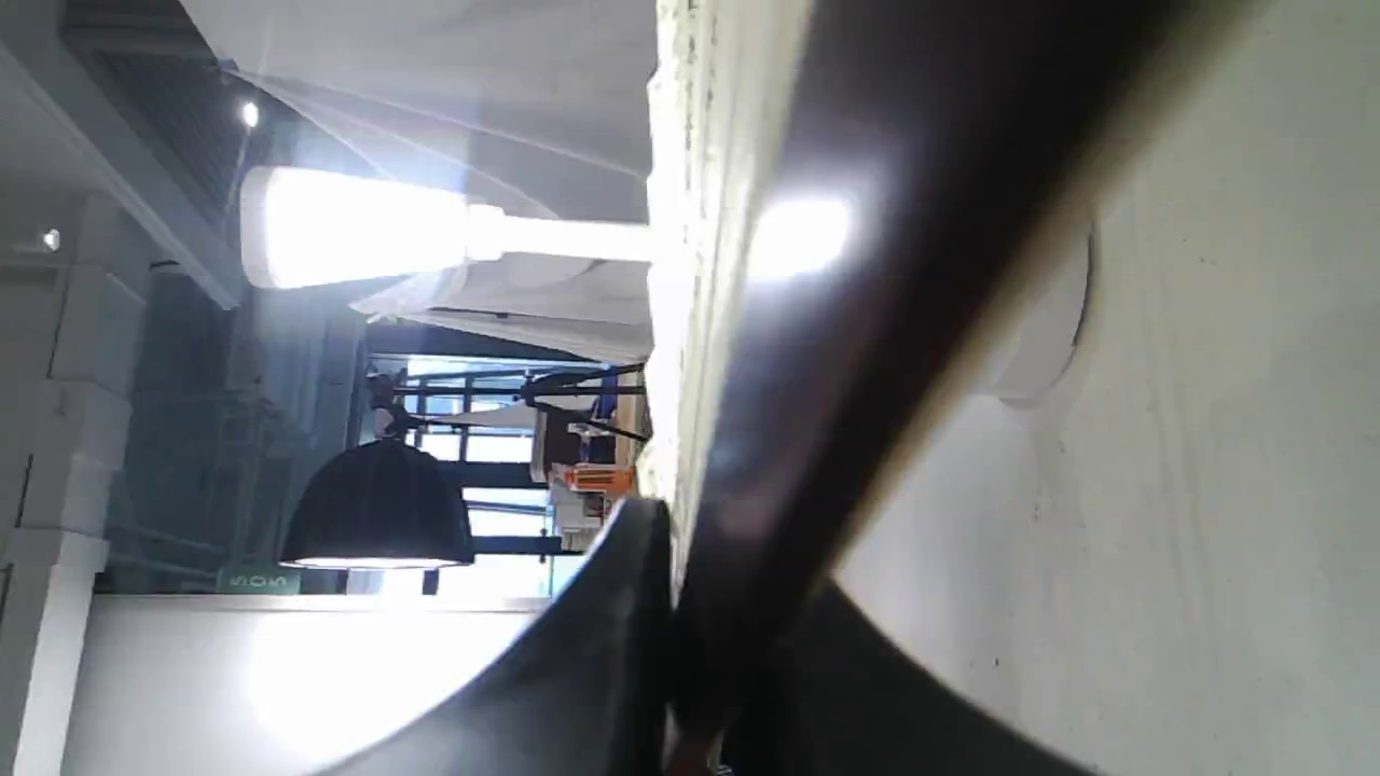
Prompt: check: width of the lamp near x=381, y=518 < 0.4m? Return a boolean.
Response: false

